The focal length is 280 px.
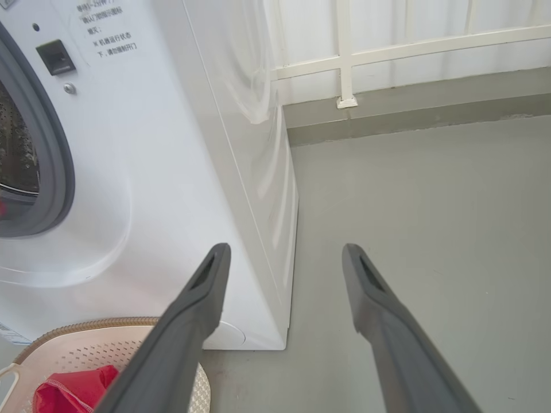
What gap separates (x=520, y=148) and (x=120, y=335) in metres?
1.087

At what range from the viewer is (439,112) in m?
0.988

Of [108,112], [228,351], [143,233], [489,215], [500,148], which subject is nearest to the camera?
[108,112]

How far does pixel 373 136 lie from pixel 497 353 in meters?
0.813

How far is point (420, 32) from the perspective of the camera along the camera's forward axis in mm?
1045

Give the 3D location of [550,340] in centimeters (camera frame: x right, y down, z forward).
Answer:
(42.0, 20.4, 40.2)

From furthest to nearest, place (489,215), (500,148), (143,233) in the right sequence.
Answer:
(500,148) > (489,215) > (143,233)

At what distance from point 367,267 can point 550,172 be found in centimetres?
90.4

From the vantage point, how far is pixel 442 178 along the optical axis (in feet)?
2.557

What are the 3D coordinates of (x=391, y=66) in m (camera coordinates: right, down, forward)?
(0.469, -0.567, 1.191)

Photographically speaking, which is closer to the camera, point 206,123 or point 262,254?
point 206,123

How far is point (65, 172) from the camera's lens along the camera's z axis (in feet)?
0.971

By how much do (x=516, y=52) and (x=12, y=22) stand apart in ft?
4.866

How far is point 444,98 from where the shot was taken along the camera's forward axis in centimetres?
102.4

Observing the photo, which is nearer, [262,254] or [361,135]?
[262,254]

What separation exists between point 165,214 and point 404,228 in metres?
0.557

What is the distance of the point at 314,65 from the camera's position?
1.088 m

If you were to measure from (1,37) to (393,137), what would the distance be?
40.45 inches

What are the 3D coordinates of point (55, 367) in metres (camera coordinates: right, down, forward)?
(-0.362, 0.265, 0.438)

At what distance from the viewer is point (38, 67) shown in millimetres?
232

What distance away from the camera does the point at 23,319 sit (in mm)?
485

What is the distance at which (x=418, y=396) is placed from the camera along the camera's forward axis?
0.056 m
